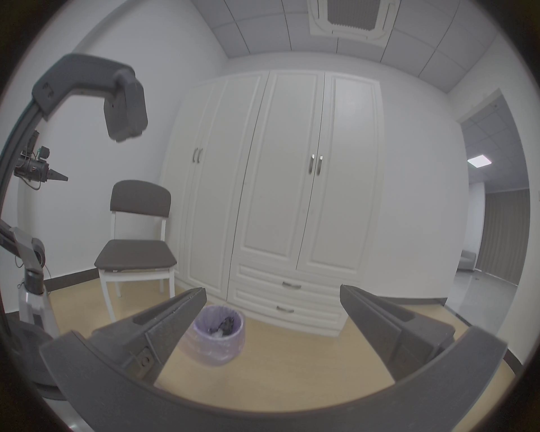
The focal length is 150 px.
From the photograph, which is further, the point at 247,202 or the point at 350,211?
the point at 247,202

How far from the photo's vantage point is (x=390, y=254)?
114.3 cm

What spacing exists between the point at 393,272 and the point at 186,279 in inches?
74.68

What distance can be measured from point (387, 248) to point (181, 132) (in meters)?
2.108

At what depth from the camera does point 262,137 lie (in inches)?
32.48

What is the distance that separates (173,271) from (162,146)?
48.36 inches

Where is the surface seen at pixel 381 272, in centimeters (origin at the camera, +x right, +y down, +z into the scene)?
(109.2, 55.5, 116.6)

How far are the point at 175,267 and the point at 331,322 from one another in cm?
119.8

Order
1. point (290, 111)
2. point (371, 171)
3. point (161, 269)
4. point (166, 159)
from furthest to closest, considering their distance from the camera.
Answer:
point (166, 159)
point (290, 111)
point (371, 171)
point (161, 269)

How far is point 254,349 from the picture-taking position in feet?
2.062

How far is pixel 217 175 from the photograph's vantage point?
896 millimetres

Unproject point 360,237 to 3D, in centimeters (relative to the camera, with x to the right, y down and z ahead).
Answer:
(49.1, 11.6, 71.6)

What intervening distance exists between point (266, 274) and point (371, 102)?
1272 mm

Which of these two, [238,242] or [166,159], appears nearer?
[238,242]

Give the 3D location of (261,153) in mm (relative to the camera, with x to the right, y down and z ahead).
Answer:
(-50, -377, 828)

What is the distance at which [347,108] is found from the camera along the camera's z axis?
703mm

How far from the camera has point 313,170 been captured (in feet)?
2.511

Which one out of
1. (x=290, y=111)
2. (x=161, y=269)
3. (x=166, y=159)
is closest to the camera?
(x=161, y=269)

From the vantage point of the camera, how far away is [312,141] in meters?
0.761

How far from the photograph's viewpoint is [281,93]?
0.790 m

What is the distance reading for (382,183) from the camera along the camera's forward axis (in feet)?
2.205

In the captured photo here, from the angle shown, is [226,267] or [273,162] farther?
[226,267]

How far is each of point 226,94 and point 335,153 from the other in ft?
2.997
